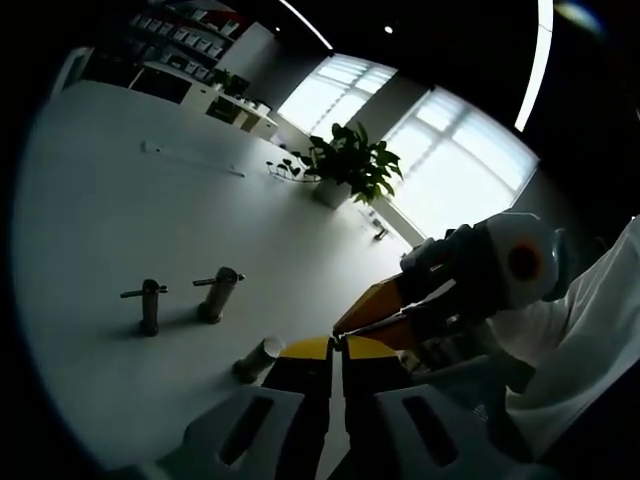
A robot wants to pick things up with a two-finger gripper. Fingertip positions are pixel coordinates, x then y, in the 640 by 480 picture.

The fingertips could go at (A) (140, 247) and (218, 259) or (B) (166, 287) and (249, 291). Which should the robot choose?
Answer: B

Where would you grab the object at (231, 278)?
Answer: [[210, 271], [222, 320]]

